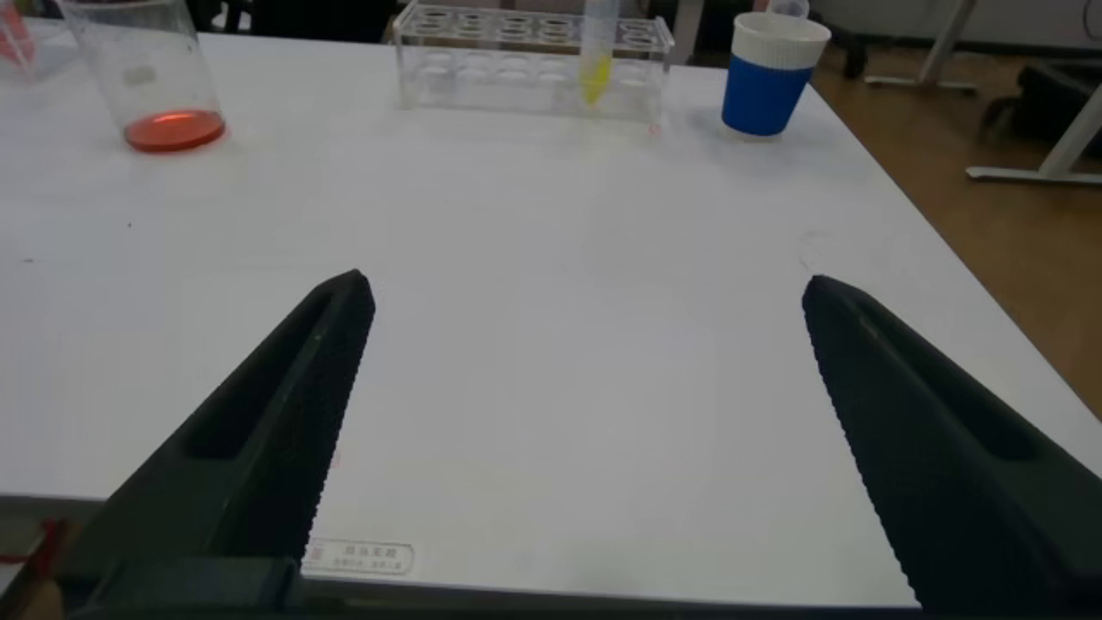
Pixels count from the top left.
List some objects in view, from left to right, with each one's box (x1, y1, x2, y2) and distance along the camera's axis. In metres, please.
beaker with red liquid: [59, 0, 226, 152]; 0.394 m
test tube with yellow liquid: [580, 0, 620, 108]; 0.485 m
blue and white cup: [721, 12, 830, 136]; 0.448 m

